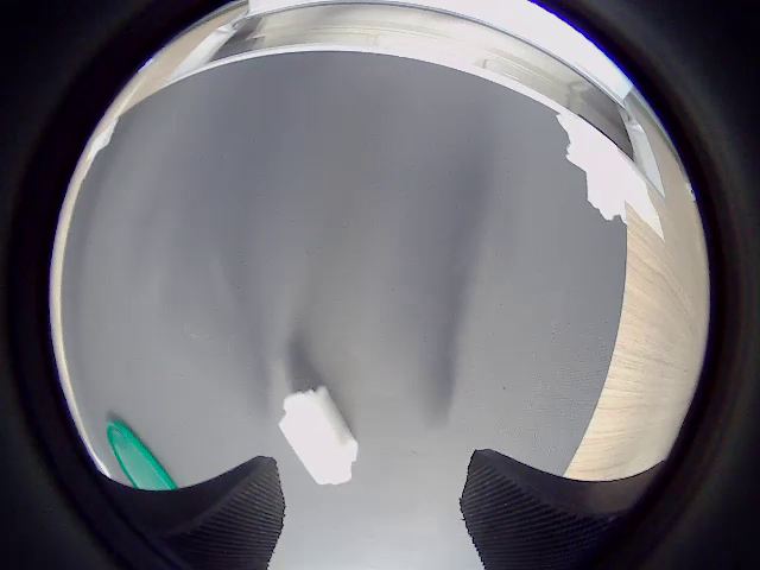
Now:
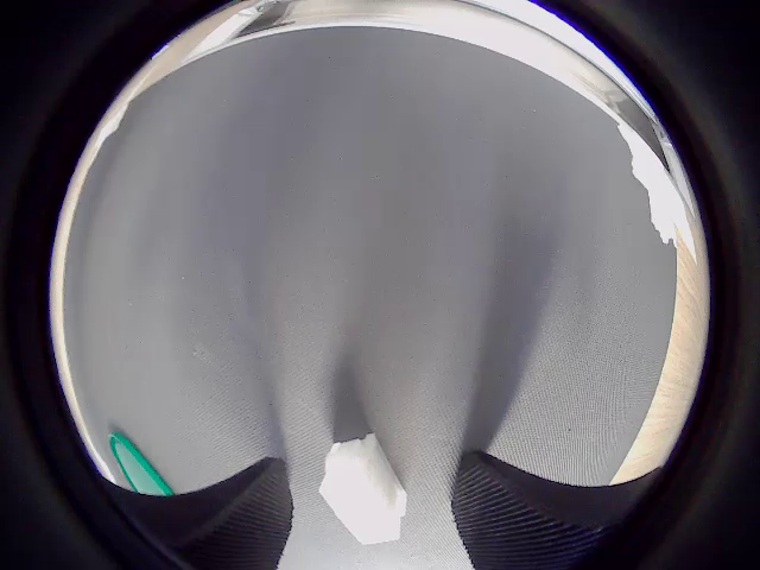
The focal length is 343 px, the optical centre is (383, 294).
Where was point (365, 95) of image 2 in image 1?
[315, 117]
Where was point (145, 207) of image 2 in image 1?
[142, 214]
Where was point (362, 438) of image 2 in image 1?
[315, 389]
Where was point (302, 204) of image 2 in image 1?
[267, 208]
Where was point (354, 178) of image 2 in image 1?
[305, 186]
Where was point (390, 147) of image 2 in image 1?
[332, 160]
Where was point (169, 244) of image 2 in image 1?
[164, 244]
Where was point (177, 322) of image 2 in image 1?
[172, 307]
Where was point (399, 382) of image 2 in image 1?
[344, 342]
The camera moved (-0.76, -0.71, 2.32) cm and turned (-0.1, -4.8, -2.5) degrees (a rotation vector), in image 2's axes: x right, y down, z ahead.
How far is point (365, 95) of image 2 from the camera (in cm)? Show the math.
In image 1: (315, 117)
Lens distortion: too large to triangulate
Depth ≈ 7.6 cm
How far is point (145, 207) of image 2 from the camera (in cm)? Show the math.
In image 1: (142, 214)
Lens distortion: too large to triangulate
Depth ≈ 8.2 cm
